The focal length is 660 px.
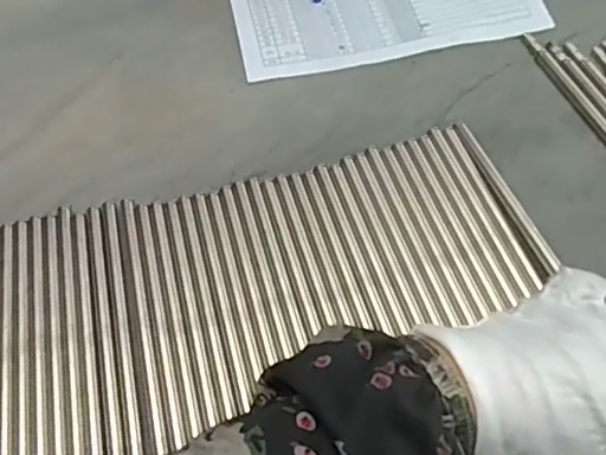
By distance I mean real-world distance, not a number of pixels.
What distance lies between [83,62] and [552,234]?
0.314 m

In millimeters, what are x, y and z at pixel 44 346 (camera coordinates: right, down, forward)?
(-127, 58, 324)

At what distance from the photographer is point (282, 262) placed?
0.344 m

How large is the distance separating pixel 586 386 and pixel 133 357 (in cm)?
19.8

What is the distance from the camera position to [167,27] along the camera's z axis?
1.500ft

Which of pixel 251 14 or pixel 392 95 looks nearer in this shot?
pixel 392 95

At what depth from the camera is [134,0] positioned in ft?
1.579

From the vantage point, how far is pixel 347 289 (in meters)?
0.334

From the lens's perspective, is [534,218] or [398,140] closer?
[534,218]

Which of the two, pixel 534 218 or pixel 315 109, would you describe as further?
pixel 315 109

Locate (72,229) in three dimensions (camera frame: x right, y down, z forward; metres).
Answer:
(-0.129, 0.001, 0.363)

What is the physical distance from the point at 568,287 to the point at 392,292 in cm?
8.0

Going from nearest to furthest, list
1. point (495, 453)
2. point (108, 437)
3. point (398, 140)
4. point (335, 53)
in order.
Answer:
1. point (495, 453)
2. point (108, 437)
3. point (398, 140)
4. point (335, 53)

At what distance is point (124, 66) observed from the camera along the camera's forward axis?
436mm

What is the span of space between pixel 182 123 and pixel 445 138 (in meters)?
0.161

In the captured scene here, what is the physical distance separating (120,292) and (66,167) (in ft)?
0.315

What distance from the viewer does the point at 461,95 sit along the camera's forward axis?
1.345 ft

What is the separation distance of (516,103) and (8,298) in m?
0.313

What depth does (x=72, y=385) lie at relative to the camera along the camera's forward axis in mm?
312

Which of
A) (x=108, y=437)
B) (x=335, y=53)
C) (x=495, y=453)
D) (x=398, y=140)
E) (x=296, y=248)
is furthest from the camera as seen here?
(x=335, y=53)

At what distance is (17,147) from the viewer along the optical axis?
1.318 feet

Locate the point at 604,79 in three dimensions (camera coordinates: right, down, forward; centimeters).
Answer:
(18.6, -9.2, 41.0)

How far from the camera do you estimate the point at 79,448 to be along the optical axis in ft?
0.975
